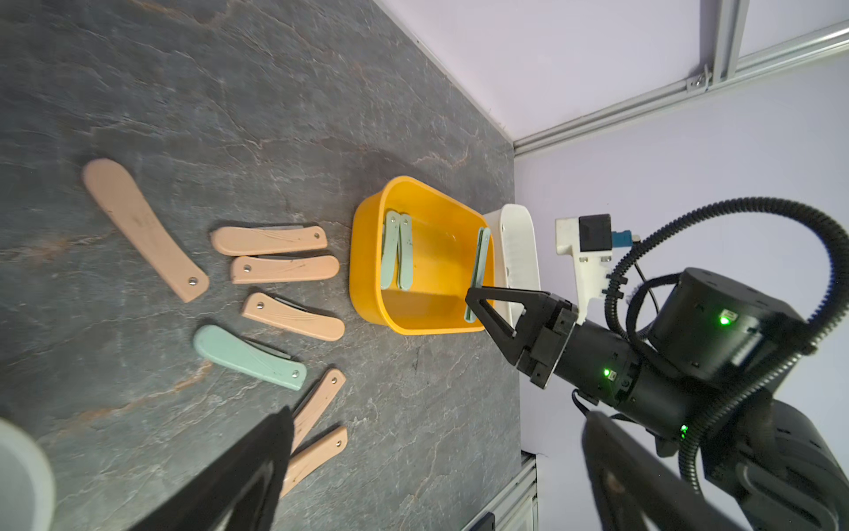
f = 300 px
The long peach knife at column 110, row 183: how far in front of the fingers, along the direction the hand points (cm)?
13.2
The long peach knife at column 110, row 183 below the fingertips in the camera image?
no
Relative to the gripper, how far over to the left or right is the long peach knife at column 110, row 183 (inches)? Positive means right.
-8.1
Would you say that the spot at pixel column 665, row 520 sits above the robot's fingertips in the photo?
no
